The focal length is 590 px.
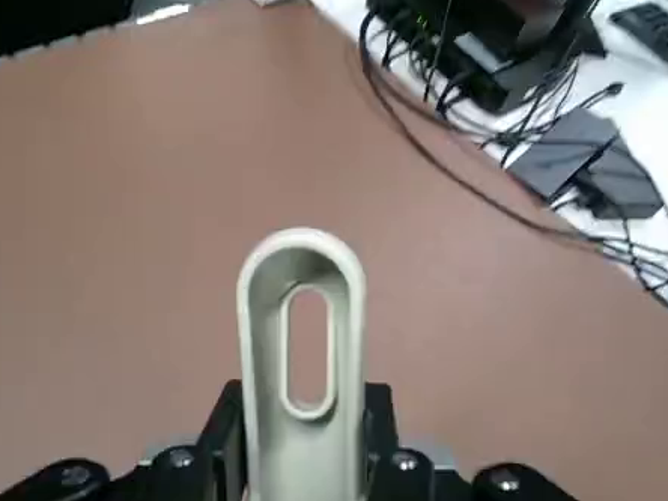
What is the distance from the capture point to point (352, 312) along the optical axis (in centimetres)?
13.7

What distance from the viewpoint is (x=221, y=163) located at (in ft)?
1.996

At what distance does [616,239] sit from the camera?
669 millimetres

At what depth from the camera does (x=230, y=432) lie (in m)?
0.125

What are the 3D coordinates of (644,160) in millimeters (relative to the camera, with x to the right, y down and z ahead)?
(426, -124, 787)

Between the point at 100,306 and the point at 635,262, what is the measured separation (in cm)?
56.9

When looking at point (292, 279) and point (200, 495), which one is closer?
point (200, 495)

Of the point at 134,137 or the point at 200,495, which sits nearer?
the point at 200,495

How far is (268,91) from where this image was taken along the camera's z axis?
687 millimetres

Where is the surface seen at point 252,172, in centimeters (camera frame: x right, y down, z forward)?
(-8.6, -8.2, 61.1)

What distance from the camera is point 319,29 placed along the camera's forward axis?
2.559 ft

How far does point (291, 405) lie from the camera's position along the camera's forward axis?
15.0 centimetres

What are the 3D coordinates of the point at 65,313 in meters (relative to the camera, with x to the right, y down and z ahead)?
(-0.219, 0.051, 0.480)

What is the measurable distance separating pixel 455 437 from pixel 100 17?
77.0 cm

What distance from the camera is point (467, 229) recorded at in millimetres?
635

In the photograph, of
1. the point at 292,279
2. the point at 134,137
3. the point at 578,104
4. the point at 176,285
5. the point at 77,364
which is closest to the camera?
the point at 292,279

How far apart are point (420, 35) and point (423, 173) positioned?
0.230 m

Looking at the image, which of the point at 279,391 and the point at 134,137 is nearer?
the point at 279,391

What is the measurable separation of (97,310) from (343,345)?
396 mm

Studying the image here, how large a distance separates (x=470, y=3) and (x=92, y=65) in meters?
0.472

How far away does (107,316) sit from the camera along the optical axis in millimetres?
487

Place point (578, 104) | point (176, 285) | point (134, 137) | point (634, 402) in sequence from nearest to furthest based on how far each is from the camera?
point (176, 285) < point (634, 402) < point (134, 137) < point (578, 104)

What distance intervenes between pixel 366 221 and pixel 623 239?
1.022ft
